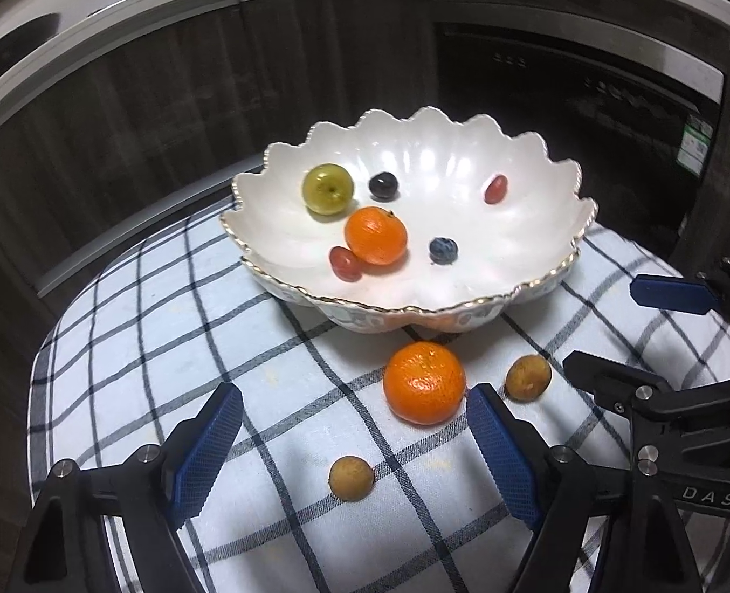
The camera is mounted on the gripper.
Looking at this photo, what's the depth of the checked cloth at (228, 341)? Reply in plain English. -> I'd say 225 mm.
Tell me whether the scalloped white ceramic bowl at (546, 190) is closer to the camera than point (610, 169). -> Yes
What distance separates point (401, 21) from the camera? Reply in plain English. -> The camera is 535 mm from point (401, 21).
